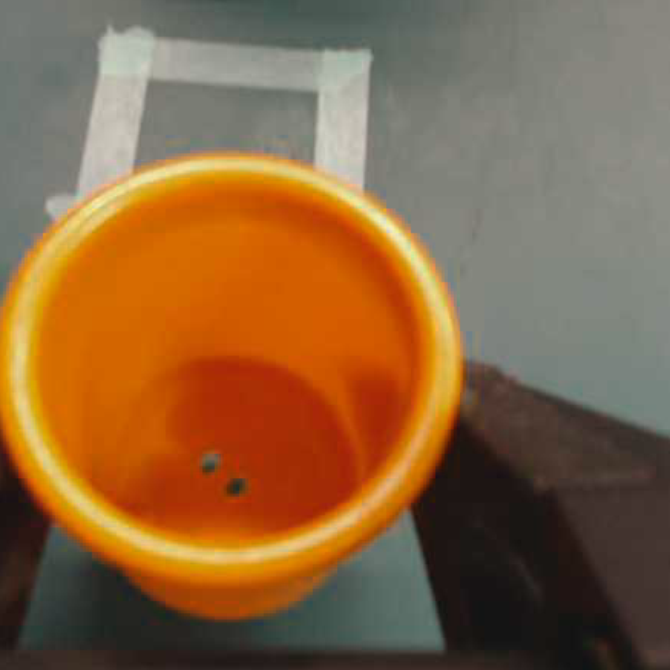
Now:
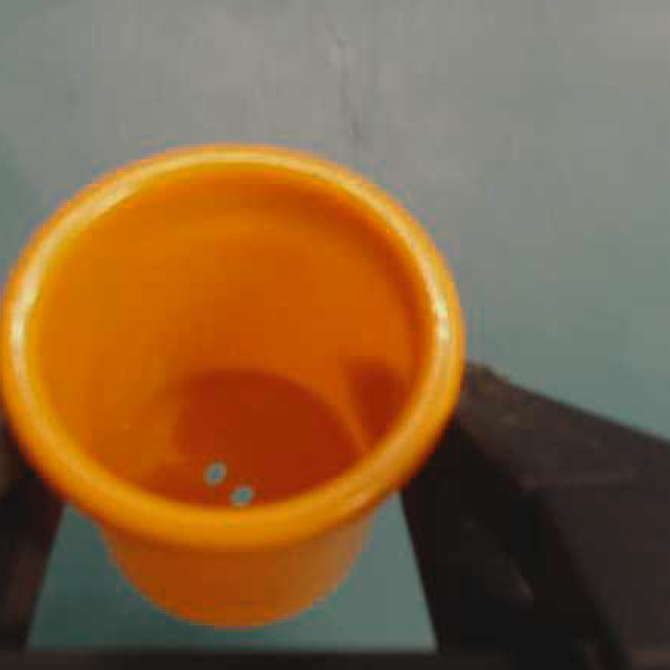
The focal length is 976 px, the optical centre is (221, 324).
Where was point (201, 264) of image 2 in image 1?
moved
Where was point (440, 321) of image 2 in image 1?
moved
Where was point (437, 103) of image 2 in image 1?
hidden
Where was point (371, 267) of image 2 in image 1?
moved
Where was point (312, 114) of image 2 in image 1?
hidden
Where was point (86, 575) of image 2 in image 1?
out of view
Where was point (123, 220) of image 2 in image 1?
moved
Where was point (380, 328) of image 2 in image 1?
moved
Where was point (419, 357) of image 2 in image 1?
moved
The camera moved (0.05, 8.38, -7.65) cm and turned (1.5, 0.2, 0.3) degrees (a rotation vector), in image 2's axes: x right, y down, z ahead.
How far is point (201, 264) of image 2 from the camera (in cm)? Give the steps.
Match in image 1: it moved, so can't triangulate
Depth by eye ≈ 14.6 cm
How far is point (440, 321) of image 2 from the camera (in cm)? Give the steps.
Match in image 1: it moved, so can't triangulate
Depth by eye ≈ 11.9 cm
